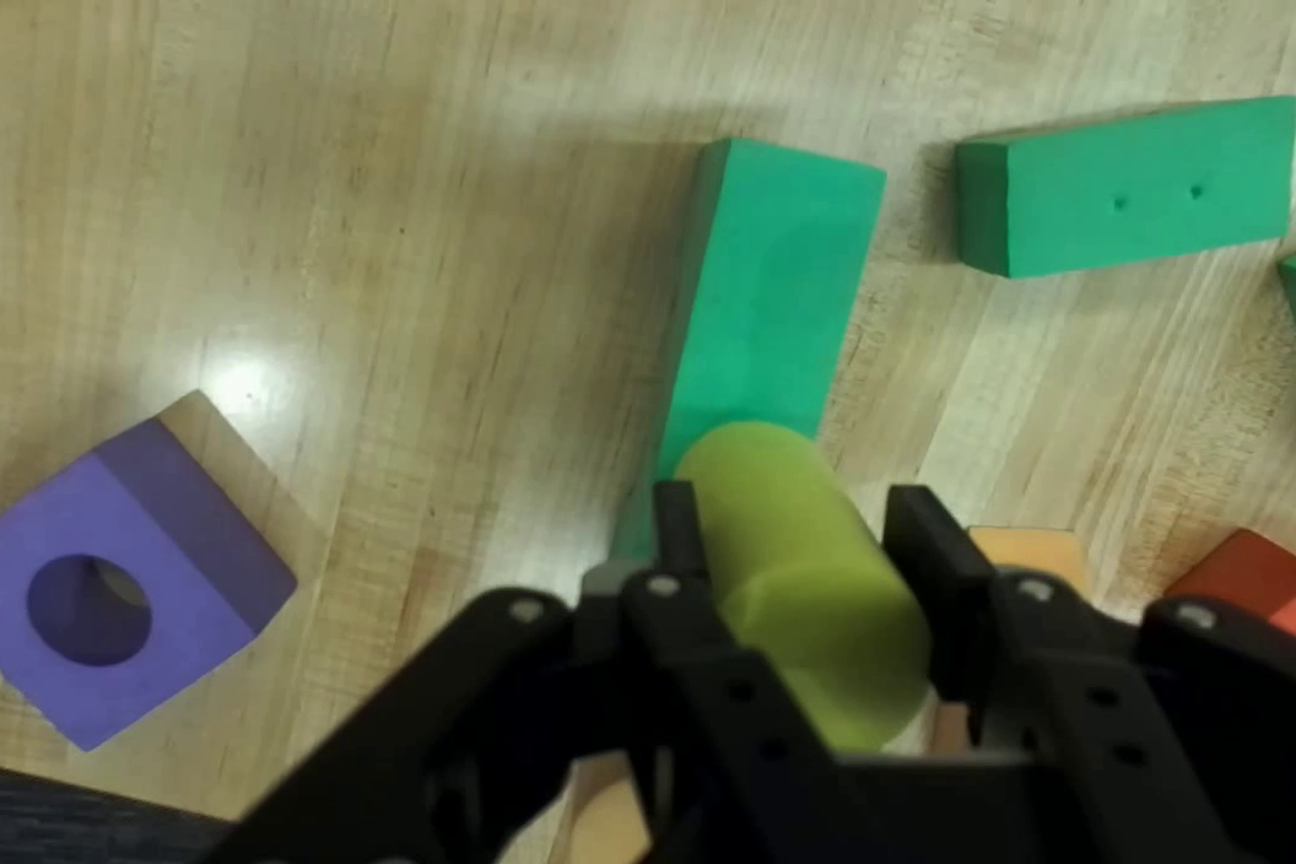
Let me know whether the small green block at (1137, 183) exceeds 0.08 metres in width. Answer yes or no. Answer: No.
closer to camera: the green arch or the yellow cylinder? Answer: yellow cylinder
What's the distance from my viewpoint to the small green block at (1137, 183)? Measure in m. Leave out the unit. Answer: 0.240
